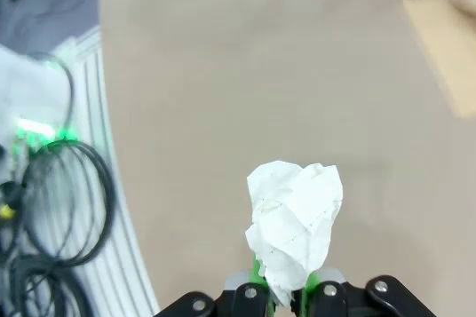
**I'm wondering whether the crumpled white paper ball is less wide than 1 cm.**
no

**What size is the crumpled white paper ball along its longest edge? (in cm) No need to be exact. Digits only.**
5

**Tell me the distance from the camera to the crumpled white paper ball. (in cm) No need to be exact. Digits only.**
11

